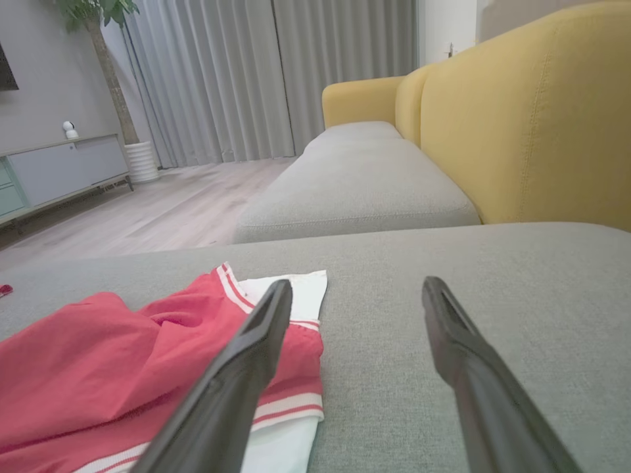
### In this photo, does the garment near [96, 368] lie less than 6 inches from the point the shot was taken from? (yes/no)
No.

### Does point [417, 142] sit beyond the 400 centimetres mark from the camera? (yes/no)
No.

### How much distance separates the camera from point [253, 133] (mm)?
About 3943 millimetres.

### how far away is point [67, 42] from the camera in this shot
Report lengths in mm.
About 3026 millimetres.

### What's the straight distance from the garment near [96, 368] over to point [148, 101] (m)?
About 4.363 metres.

